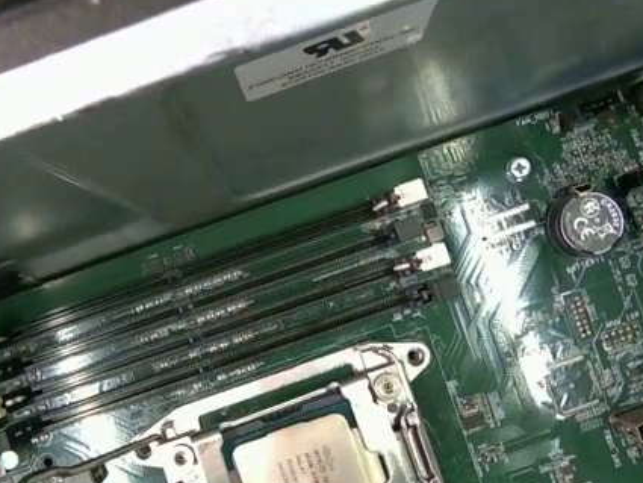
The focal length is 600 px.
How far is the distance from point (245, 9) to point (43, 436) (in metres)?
0.182

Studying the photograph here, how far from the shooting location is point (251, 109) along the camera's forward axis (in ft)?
0.343

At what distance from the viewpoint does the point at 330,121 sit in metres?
0.134

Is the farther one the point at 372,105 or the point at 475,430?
the point at 475,430

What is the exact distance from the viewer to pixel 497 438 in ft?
0.643

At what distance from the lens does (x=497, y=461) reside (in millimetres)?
195

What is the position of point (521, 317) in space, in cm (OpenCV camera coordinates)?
(6.5, 2.5, 20.0)

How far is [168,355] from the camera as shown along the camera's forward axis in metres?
0.191

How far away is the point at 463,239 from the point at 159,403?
0.371 ft

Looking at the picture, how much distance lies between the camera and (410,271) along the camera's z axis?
19.0cm

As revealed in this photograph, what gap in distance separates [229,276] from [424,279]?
0.204ft

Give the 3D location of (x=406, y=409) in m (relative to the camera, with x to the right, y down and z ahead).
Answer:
(0.027, 0.053, 0.190)

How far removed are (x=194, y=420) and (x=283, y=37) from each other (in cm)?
16.3

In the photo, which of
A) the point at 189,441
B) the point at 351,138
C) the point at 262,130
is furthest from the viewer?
the point at 189,441

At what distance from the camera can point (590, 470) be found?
197mm

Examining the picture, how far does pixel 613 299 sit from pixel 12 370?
0.647 feet

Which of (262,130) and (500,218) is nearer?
(262,130)

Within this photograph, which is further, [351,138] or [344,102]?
[351,138]

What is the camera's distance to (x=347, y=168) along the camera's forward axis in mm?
195

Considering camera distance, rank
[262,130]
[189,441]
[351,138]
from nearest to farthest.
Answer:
[262,130], [351,138], [189,441]

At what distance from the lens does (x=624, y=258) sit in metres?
0.203

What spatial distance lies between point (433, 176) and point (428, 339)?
0.176 ft

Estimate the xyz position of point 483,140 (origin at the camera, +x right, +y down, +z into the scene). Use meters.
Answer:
(0.053, -0.033, 0.204)
